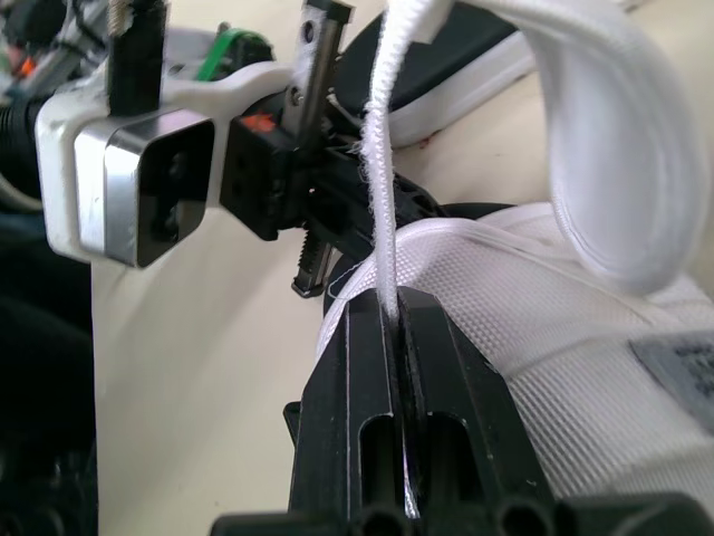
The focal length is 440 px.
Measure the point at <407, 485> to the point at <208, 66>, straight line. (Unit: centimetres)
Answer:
~18.2 centimetres
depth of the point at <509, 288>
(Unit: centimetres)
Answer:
~10.1 centimetres
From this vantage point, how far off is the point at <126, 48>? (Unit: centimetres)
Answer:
~10.7 centimetres
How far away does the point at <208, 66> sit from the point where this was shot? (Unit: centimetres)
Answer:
~18.3 centimetres
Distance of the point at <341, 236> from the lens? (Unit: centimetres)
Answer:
~15.4 centimetres
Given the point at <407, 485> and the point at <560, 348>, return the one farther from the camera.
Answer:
the point at <560, 348>
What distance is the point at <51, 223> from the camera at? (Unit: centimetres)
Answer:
~11.6 centimetres
